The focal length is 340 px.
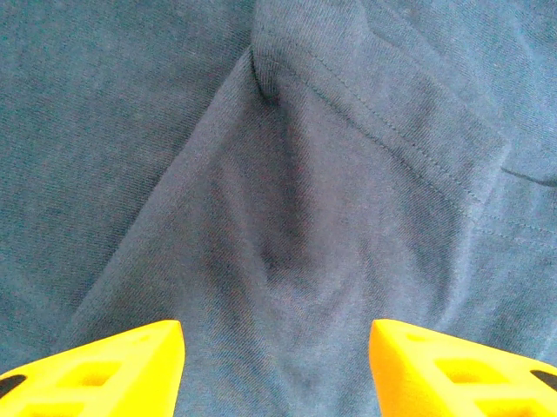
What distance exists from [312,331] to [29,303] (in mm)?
92

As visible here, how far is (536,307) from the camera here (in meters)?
0.16

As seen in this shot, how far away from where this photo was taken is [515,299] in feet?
0.52

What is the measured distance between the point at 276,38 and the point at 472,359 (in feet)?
0.33

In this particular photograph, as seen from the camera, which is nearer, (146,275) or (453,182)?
(146,275)

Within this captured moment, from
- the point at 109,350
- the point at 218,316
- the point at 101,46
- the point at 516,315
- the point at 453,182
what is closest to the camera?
the point at 109,350

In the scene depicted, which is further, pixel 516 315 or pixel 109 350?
pixel 516 315

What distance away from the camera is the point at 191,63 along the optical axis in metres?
0.10

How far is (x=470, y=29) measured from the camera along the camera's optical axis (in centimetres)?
12.7

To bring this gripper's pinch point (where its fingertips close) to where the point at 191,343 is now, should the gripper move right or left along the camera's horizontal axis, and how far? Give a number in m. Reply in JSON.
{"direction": "left", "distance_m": 0.028}

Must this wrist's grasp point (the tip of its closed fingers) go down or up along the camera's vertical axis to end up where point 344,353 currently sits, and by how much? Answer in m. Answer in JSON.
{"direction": "down", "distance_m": 0.021}

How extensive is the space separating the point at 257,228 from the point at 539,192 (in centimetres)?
13.0

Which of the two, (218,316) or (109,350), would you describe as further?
(218,316)

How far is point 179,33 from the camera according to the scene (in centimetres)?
9.8

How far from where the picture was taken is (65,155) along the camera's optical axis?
9.5 cm

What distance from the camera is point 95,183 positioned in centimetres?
9.8

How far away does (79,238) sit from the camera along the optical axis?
0.10 metres

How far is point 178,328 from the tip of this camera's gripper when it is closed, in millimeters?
26

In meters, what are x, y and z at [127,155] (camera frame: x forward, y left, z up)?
(0.099, 0.043, 0.016)

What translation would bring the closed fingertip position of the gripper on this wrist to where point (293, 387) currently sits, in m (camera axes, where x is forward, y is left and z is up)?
(0.036, -0.007, -0.032)

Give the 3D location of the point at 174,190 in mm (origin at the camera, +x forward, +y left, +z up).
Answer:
(105, 30, 6)

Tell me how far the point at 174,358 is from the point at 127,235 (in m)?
0.04

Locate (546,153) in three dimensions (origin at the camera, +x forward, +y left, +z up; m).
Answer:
(0.149, -0.120, 0.025)

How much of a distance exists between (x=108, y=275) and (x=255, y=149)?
0.06 meters

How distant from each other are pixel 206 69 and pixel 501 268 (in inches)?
5.84

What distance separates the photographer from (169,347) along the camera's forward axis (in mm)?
83

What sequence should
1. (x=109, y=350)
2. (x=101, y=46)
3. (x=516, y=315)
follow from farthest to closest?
(x=516, y=315) → (x=101, y=46) → (x=109, y=350)
